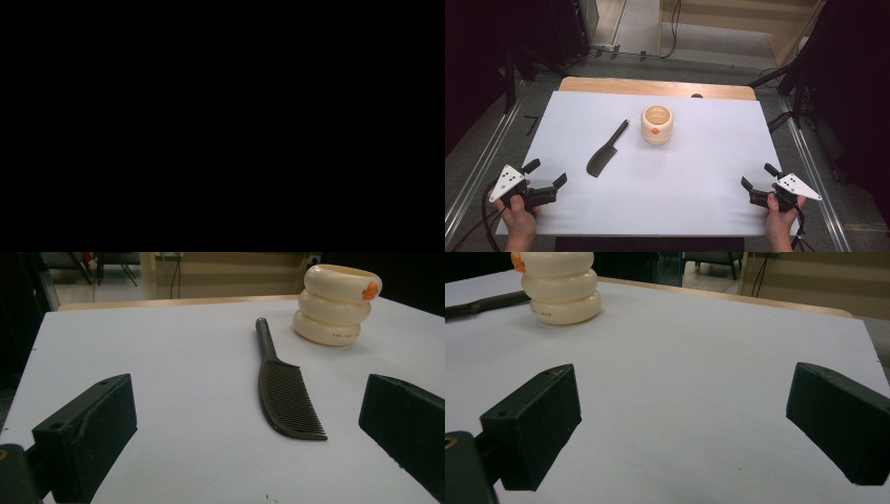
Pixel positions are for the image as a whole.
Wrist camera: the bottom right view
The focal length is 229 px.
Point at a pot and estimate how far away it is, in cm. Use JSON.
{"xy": [560, 288], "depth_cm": 29.7}
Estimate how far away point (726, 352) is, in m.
0.263
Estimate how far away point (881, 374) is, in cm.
22.4
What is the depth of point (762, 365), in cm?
23.9
